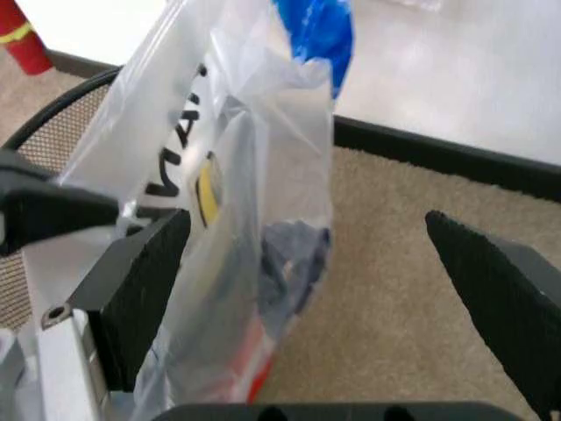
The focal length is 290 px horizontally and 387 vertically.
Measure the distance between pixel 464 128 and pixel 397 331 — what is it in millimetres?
237

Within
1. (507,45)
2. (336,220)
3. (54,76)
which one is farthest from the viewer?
(54,76)

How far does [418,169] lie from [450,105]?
0.11 metres

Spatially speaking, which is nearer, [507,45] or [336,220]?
[507,45]

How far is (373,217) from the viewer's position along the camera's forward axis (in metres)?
0.47

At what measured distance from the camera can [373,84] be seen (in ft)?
1.38

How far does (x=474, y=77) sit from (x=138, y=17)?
1.841 ft

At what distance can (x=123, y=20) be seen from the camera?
1.824 feet

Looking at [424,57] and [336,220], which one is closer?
[424,57]

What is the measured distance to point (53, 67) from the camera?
31.50 inches

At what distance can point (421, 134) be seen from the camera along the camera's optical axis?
1.444 ft

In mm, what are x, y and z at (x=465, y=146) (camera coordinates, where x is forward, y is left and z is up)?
(420, -278, 73)

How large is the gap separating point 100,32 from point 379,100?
592 mm

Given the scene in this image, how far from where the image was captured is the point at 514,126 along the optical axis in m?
0.37

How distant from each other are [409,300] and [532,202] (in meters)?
0.22

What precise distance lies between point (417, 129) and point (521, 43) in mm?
143

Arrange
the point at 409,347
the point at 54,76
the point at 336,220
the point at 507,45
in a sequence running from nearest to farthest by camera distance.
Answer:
the point at 507,45
the point at 409,347
the point at 336,220
the point at 54,76

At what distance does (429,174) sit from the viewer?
18.78 inches

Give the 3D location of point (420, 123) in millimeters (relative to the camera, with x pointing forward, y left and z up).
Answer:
(428, -215, 101)

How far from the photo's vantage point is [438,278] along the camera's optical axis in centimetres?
41.3

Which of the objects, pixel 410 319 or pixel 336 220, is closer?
pixel 410 319

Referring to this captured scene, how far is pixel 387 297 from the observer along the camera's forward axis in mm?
413

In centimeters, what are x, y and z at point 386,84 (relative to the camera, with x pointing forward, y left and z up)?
(41.2, -15.7, 13.9)
